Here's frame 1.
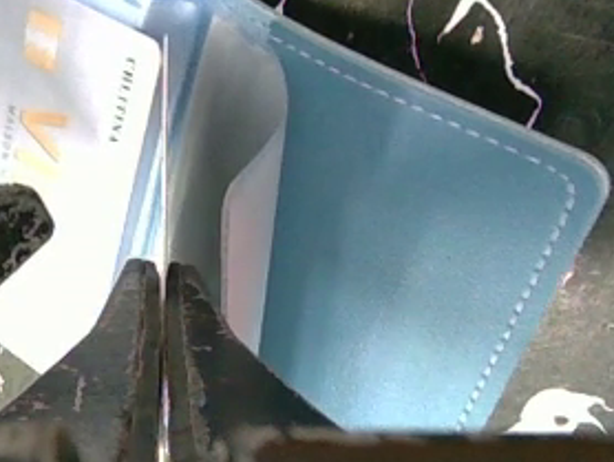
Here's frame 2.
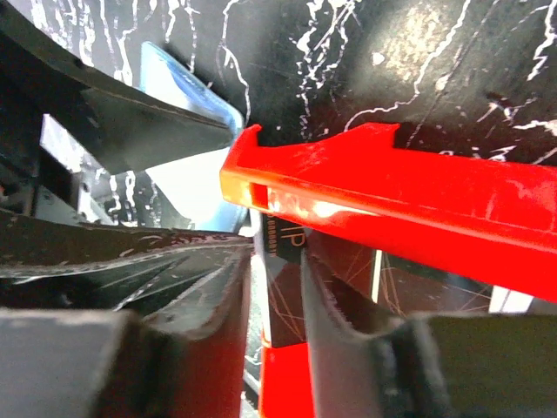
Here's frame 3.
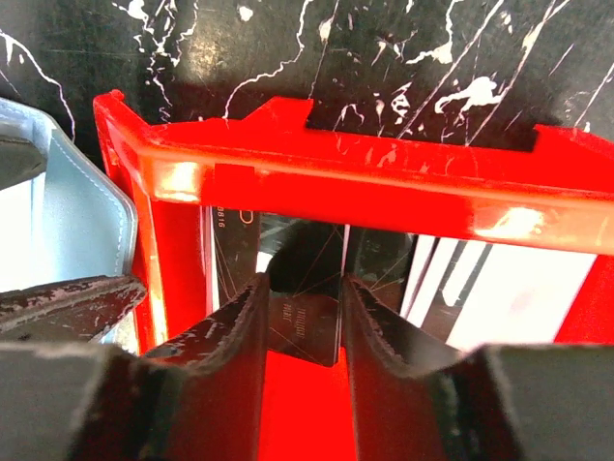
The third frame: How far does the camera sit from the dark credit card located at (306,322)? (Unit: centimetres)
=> 14.6 centimetres.
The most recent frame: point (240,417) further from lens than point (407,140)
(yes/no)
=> No.
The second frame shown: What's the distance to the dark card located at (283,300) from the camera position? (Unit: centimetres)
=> 15.9 centimetres.
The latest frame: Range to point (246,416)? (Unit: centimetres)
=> 8.1 centimetres.
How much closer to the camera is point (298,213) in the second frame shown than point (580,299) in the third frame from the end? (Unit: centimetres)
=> 7.3 centimetres.
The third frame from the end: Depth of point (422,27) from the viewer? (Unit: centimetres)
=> 14.8 centimetres.
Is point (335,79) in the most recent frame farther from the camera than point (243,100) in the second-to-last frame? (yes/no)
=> No.
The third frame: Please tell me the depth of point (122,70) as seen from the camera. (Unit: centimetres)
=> 13.7 centimetres.
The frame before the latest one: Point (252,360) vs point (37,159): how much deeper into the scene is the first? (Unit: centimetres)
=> 15.3 centimetres.
